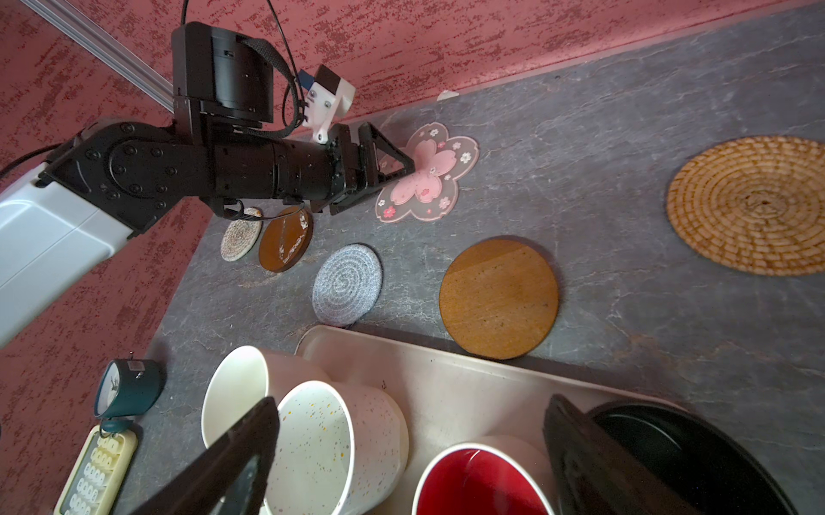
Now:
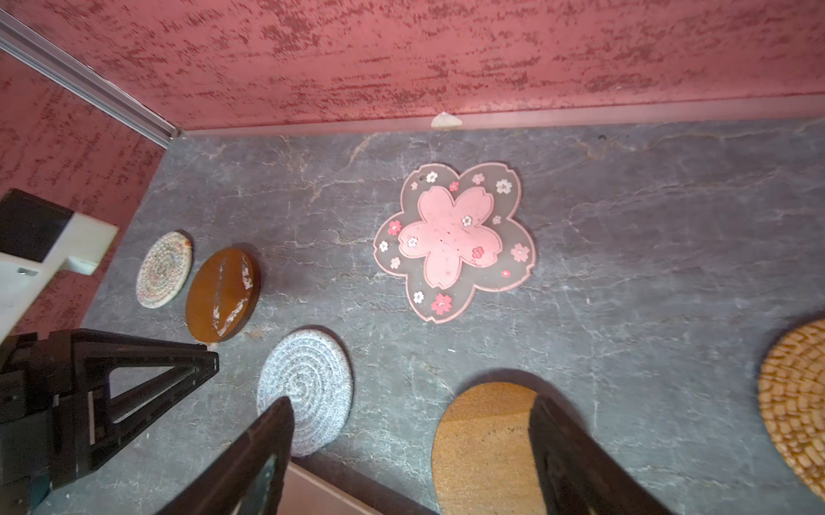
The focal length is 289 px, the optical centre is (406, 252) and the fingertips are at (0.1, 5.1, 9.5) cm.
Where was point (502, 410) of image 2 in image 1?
[488, 257]
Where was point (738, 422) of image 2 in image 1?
[655, 229]
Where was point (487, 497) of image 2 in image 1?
[478, 312]
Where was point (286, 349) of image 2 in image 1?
[333, 261]
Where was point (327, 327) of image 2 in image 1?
[362, 242]
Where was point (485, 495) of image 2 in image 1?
[477, 311]
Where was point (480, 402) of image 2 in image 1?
[472, 256]
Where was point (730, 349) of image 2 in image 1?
[649, 186]
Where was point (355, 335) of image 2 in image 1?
[383, 242]
